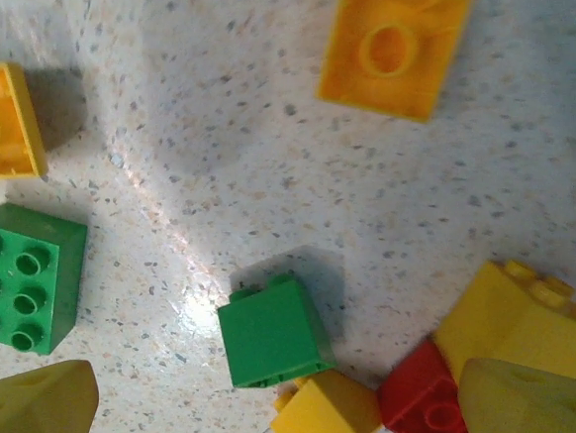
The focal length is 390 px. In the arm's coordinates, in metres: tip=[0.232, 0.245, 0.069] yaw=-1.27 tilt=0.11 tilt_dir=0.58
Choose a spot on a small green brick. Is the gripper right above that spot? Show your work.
Small green brick: at (274, 333)
Where the gripper would land: (279, 290)
Gap right in the image ≈ -0.001 m
Gap up in the image ≈ -0.011 m
Image right, in the arm's axes = (cos(yaw), sin(yaw)) = (cos(-1.27), sin(-1.27)) = (0.296, -0.955)
Image up, in the arm's axes = (-sin(yaw), cos(yaw)) = (0.955, 0.296)
Move = gap right * image right + gap up * image up = -0.001 * (0.296, -0.955) + (-0.011) * (0.955, 0.296) = (-0.011, -0.002) m
Goal = tip + move = (0.232, 0.245) + (-0.011, -0.002) = (0.221, 0.243) m
Distance to move = sqrt((-0.011)^2 + (-0.002)^2) = 0.011 m
Lined up (within 0.02 m)? 0.011 < 0.02, so yes
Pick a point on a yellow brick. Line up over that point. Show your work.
Yellow brick: at (327, 416)
Where the gripper would land: (279, 290)
Gap right in the image ≈ 0.017 m
Gap up in the image ≈ -0.049 m
Image right, in the arm's axes = (cos(yaw), sin(yaw)) = (cos(-1.27), sin(-1.27)) = (0.296, -0.955)
Image up, in the arm's axes = (-sin(yaw), cos(yaw)) = (0.955, 0.296)
Move = gap right * image right + gap up * image up = 0.017 * (0.296, -0.955) + (-0.049) * (0.955, 0.296) = (-0.042, -0.031) m
Goal = tip + move = (0.232, 0.245) + (-0.042, -0.031) = (0.190, 0.214) m
Distance to move = sqrt((-0.042)^2 + (-0.031)^2) = 0.052 m
Lined up to begin with (within 0.02 m)? 0.052 >= 0.02, so no
